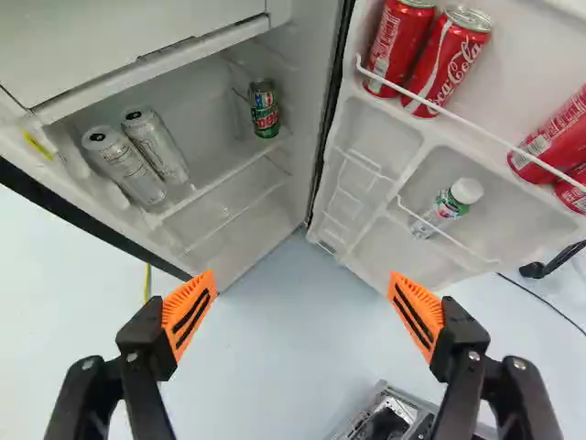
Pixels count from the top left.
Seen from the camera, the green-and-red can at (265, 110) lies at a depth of 48.4 centimetres.
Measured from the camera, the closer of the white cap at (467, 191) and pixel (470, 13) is pixel (470, 13).
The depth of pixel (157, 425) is 7.8 centimetres.
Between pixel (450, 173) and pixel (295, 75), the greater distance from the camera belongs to pixel (295, 75).
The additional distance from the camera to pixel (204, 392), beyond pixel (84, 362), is 51.6 centimetres.
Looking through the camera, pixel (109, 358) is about 63.9 centimetres away.
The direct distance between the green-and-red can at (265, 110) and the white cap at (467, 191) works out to 41.8 centimetres.
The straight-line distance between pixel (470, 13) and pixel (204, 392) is 91.6 centimetres.
